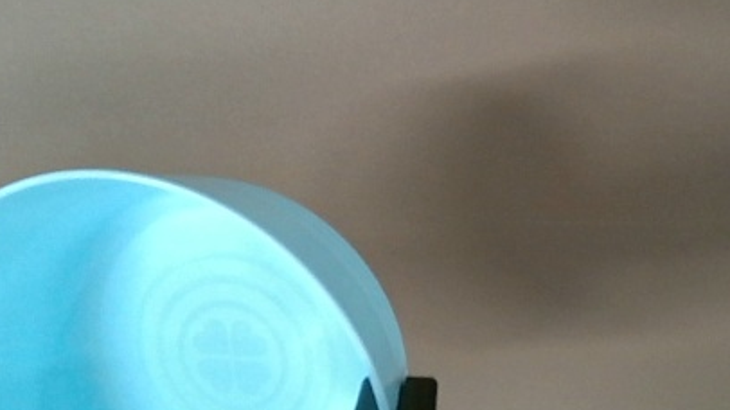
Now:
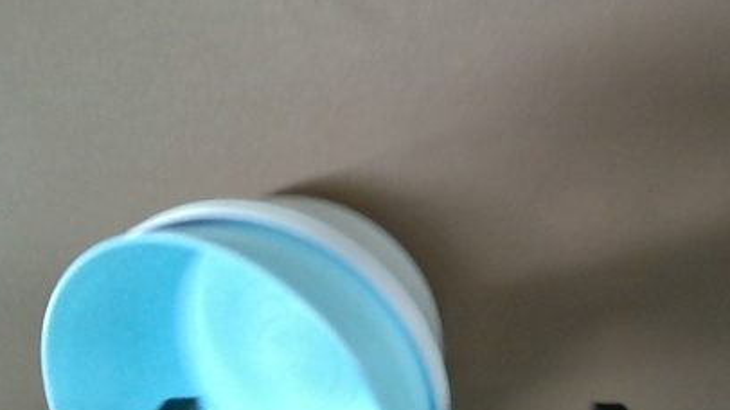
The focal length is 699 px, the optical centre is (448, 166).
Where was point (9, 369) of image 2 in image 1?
out of view
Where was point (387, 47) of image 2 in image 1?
out of view
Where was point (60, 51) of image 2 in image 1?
out of view
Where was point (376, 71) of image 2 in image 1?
out of view
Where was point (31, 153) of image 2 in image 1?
out of view
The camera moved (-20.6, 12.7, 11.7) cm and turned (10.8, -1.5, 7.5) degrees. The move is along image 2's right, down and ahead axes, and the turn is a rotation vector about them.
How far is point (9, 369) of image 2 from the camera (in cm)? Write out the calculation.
In image 1: out of view, so can't triangulate
Depth by eye ≈ 28.1 cm
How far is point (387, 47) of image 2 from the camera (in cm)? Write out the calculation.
In image 1: out of view, so can't triangulate
Depth by eye ≈ 22.3 cm
